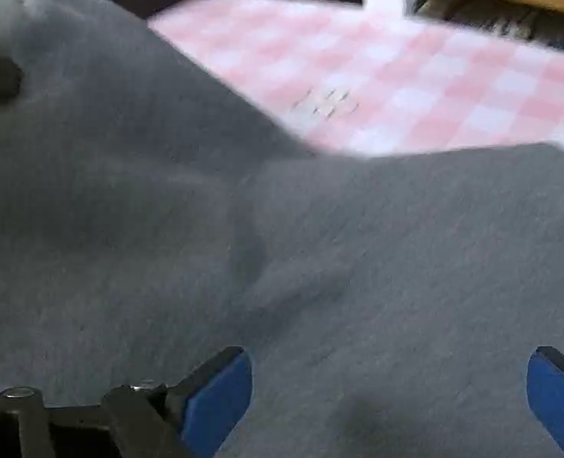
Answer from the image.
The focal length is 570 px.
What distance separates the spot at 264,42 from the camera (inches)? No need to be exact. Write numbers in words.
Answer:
eighteen inches
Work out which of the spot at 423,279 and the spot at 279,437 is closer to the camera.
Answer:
the spot at 279,437
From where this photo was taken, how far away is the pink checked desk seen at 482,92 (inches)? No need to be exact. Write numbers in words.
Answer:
fourteen inches
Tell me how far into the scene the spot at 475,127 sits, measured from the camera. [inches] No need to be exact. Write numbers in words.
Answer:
thirteen inches
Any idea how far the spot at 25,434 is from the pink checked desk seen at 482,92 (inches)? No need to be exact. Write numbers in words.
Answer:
fourteen inches
